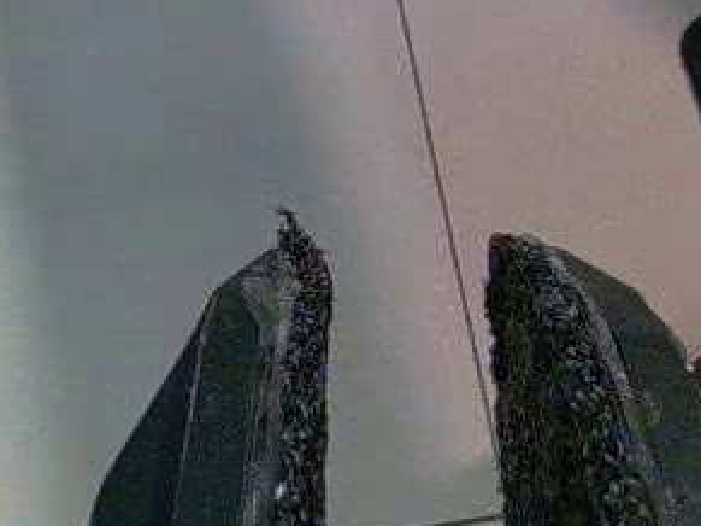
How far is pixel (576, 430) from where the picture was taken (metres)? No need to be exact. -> Roughly 0.08 metres
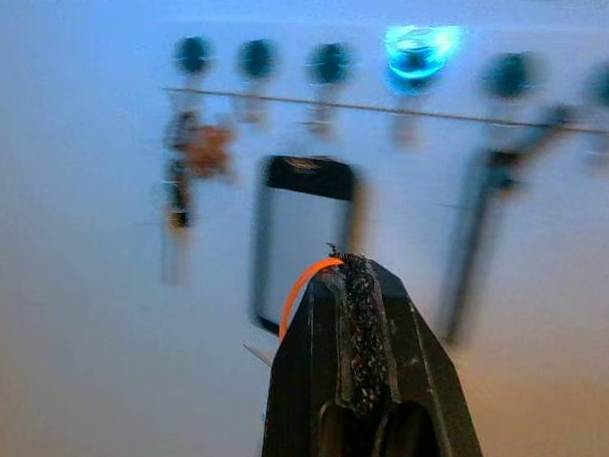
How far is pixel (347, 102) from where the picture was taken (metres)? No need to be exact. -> Roughly 0.21 metres
